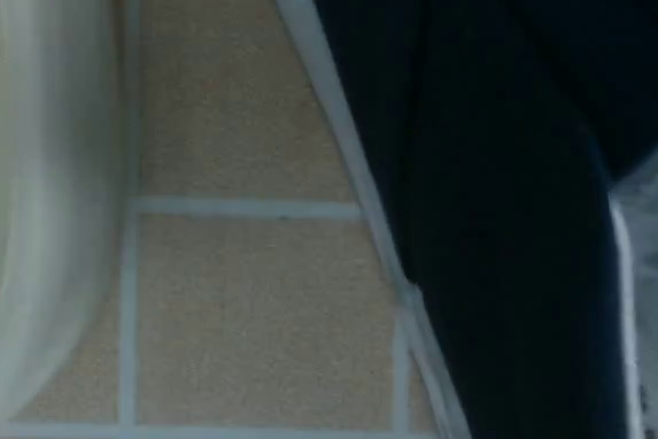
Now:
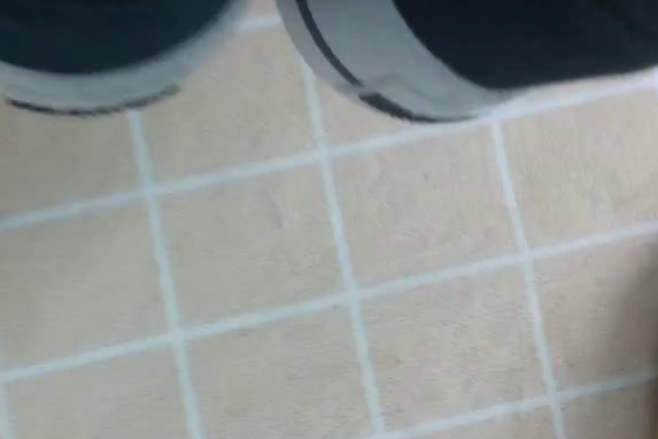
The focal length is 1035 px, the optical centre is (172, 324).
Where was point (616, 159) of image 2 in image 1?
out of view
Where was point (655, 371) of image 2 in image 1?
out of view
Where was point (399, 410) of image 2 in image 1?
out of view
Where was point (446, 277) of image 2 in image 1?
out of view
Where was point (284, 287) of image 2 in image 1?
out of view
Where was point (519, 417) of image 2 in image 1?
out of view
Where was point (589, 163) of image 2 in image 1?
out of view
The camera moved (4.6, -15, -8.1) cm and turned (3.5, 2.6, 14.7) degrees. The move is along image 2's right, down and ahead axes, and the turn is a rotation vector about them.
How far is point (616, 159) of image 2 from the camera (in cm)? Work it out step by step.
In image 1: out of view, so can't triangulate
Estimated depth ~ 29.8 cm
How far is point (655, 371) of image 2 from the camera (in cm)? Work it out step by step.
In image 1: out of view, so can't triangulate
Estimated depth ~ 29.4 cm
